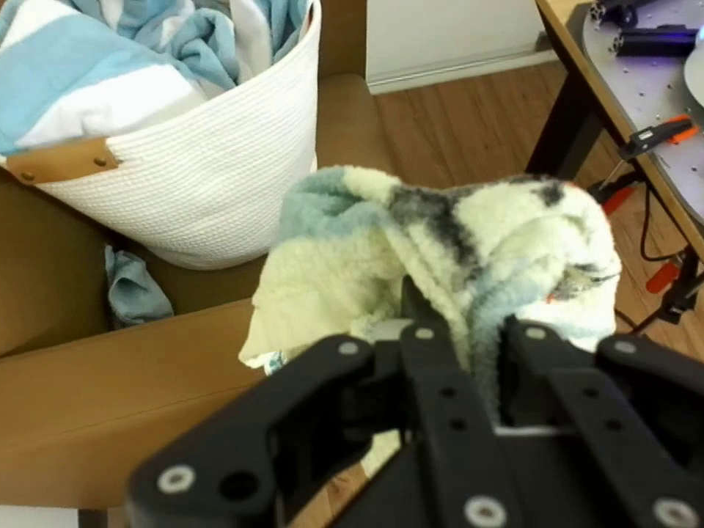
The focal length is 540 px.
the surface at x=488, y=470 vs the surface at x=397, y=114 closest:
the surface at x=488, y=470
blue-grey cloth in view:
YES
